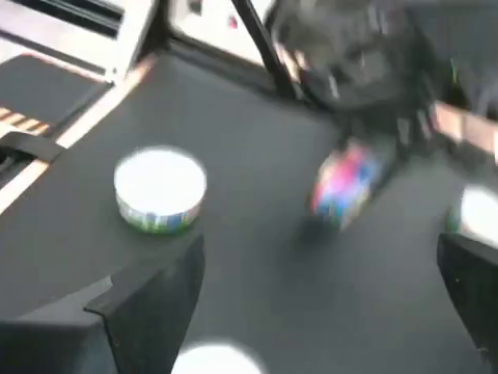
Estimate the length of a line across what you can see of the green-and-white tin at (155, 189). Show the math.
True size ~ 8.1 cm
Endpoints: (115, 189), (205, 189)
Size in the image = 205 - 115 = 90 px
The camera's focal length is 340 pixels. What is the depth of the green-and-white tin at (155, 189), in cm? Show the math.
Distance = focal length * true size / size in the image = 340 * 8.1 / 90 = 30.6 cm
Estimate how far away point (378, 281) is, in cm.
37.7
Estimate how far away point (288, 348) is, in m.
0.293
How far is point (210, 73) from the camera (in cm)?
54.3
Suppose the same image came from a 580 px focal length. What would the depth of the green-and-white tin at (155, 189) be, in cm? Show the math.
Distance = focal length * true size / size in the image = 580 * 8.1 / 90 = 52.2 cm
